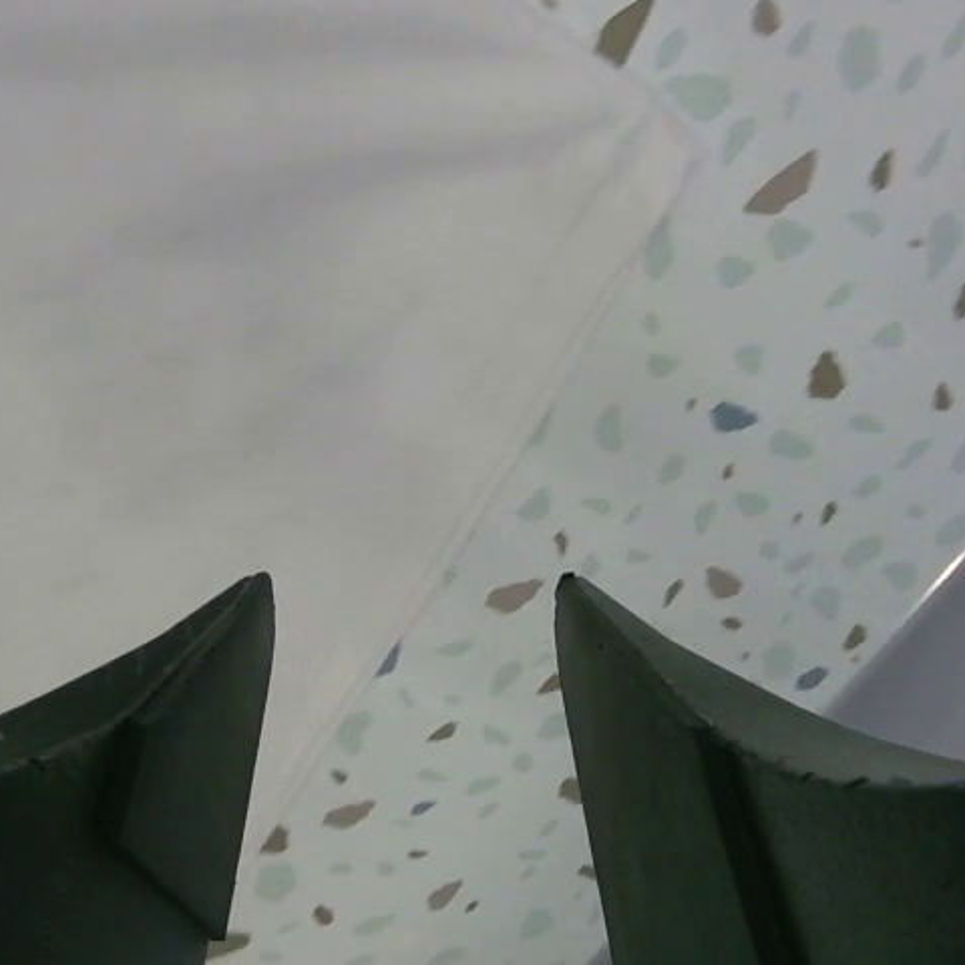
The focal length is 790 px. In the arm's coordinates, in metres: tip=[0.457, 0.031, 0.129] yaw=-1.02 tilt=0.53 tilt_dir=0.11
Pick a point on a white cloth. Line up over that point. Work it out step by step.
White cloth: pixel (159, 300)
Spot straight below the gripper: (327, 411)
Error right in the image ≈ -0.048 m
Error up in the image ≈ 0.037 m
Image right, in the arm's axes = (cos(yaw), sin(yaw)) = (cos(-1.02), sin(-1.02)) = (0.523, -0.852)
Image up, in the arm's axes = (-sin(yaw), cos(yaw)) = (0.852, 0.523)
Move = error right × image right + error up × image up = -0.048 × (0.523, -0.852) + 0.037 × (0.852, 0.523) = (0.006, 0.060) m
New position = tip + move = (0.457, 0.031) + (0.006, 0.060) = (0.463, 0.091) m
Length of the move = √(0.006² + 0.060²) = 0.060 m
Already lined up (within 0.02 m)? 0.060 ≥ 0.02, so no
